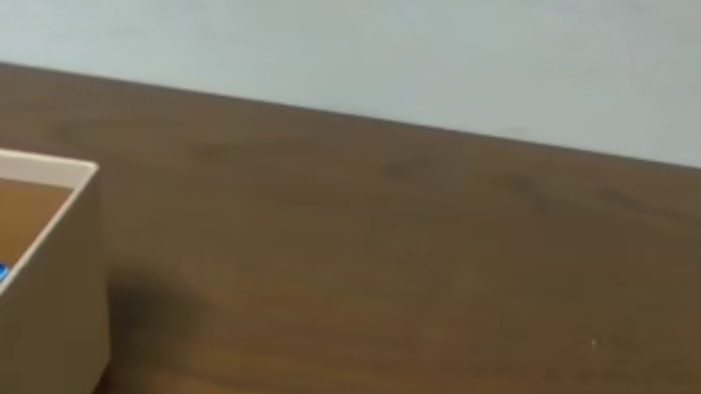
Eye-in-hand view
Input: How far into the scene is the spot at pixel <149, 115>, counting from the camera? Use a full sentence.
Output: The distance between the lens and the spot at pixel <149, 115> is 22.4 inches.
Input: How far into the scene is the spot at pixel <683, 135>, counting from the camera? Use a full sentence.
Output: The distance between the lens and the spot at pixel <683, 135> is 23.6 inches.
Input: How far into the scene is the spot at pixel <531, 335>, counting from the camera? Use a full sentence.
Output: The distance between the lens and the spot at pixel <531, 335> is 15.5 inches.
